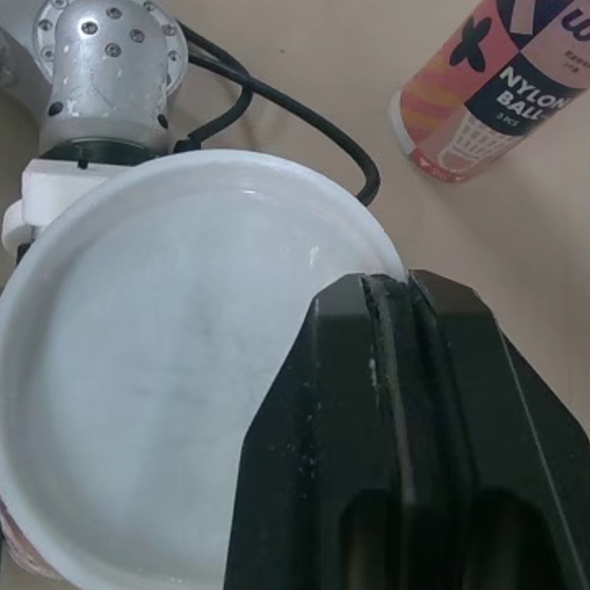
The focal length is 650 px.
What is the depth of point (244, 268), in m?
0.106
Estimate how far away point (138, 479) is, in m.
0.097
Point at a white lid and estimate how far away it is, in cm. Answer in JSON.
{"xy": [147, 321], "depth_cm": 10.2}
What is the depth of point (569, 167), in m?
0.413
